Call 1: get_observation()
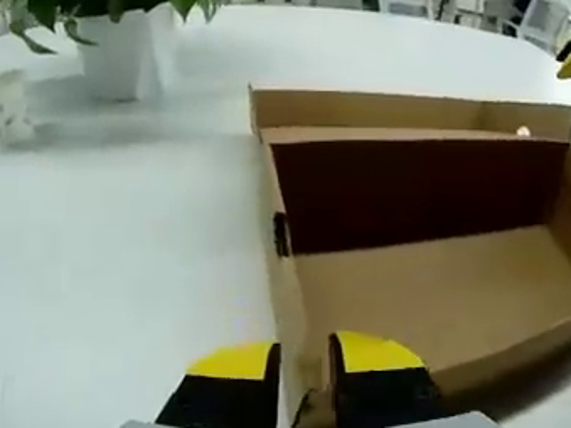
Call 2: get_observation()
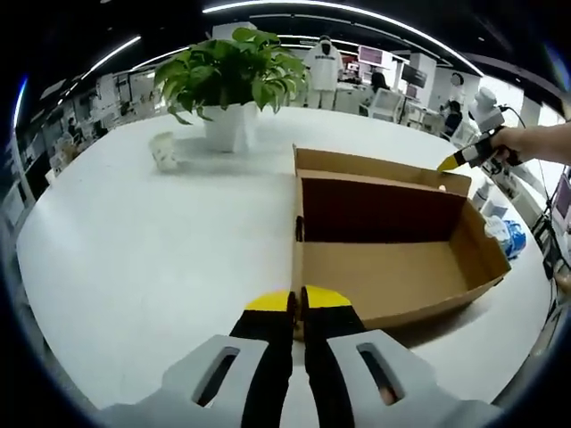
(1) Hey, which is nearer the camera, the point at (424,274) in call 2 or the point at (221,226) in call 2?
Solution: the point at (424,274) in call 2
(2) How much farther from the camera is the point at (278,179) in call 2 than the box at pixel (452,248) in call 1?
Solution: 90 mm
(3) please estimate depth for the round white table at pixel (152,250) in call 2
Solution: 219 mm
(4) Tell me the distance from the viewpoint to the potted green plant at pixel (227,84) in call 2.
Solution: 310 mm
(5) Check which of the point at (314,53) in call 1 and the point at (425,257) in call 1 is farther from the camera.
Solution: the point at (314,53) in call 1
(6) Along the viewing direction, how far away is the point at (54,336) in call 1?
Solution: 203 mm
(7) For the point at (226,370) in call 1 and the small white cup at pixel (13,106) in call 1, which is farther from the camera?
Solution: the small white cup at pixel (13,106) in call 1
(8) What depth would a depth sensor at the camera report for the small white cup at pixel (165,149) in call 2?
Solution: 350 mm
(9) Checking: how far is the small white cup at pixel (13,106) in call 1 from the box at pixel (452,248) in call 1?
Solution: 499 mm
